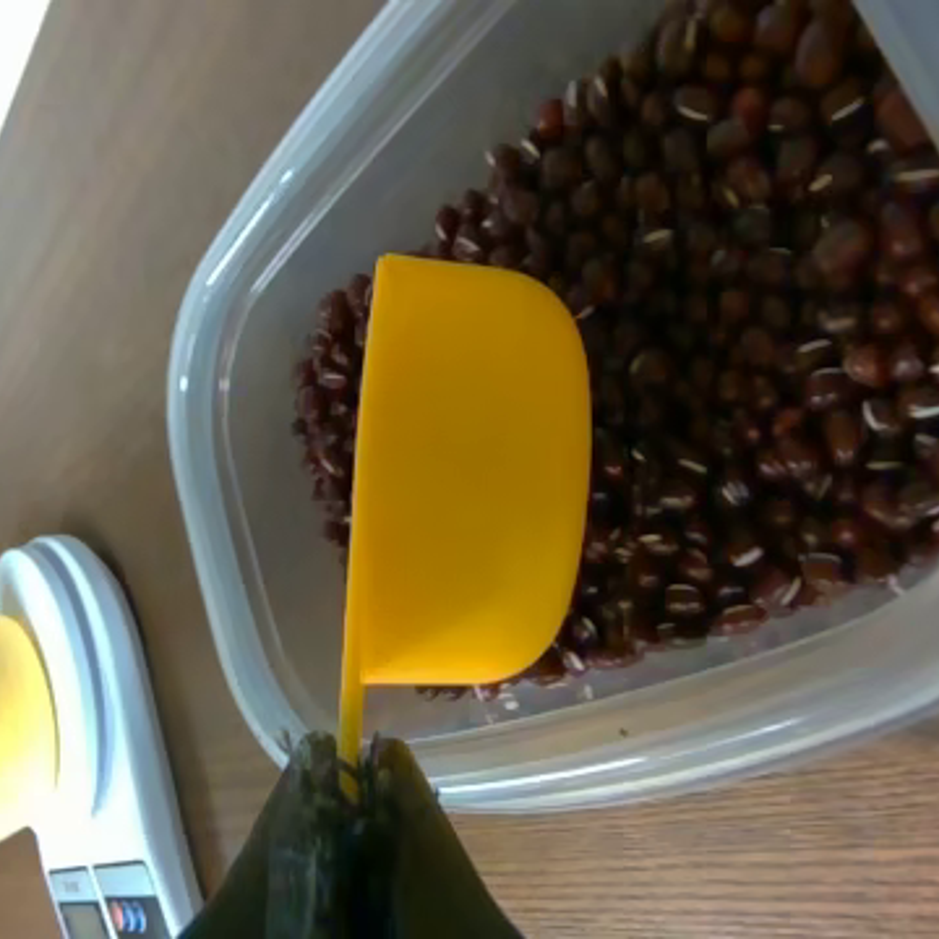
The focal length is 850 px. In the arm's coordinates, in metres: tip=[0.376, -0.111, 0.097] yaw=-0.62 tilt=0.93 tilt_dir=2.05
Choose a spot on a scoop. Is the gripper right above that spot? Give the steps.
Scoop: pixel (468, 499)
Where the gripper would land: (565, 708)
Error right in the image ≈ 0.002 m
Error up in the image ≈ 0.031 m
Image right, in the arm's axes = (cos(yaw), sin(yaw)) = (cos(-0.62), sin(-0.62)) = (0.814, -0.581)
Image up, in the arm's axes = (-sin(yaw), cos(yaw)) = (0.581, 0.814)
Move = error right · image right + error up · image up = 0.002 · (0.814, -0.581) + 0.031 · (0.581, 0.814) = (0.020, 0.024) m
Goal = tip + move = (0.376, -0.111) + (0.020, 0.024) = (0.396, -0.087) m
Length of the move = √(0.020² + 0.024²) = 0.031 m
Lined up (within 0.02 m)? 0.031 ≥ 0.02, so no
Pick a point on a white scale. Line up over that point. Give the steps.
White scale: pixel (108, 830)
Where the gripper would land: (565, 708)
Error right in the image ≈ -0.284 m
Error up in the image ≈ -0.144 m
Image right, in the arm's axes = (cos(yaw), sin(yaw)) = (cos(-0.62), sin(-0.62)) = (0.814, -0.581)
Image up, in the arm's axes = (-sin(yaw), cos(yaw)) = (0.581, 0.814)
Move = error right · image right + error up · image up = -0.284 · (0.814, -0.581) + (-0.144) · (0.581, 0.814) = (-0.315, 0.048) m
Goal = tip + move = (0.376, -0.111) + (-0.315, 0.048) = (0.061, -0.063) m
Length of the move = √((-0.315)² + 0.048²) = 0.319 m
Lined up already (within 0.02 m)? 0.319 ≥ 0.02, so no
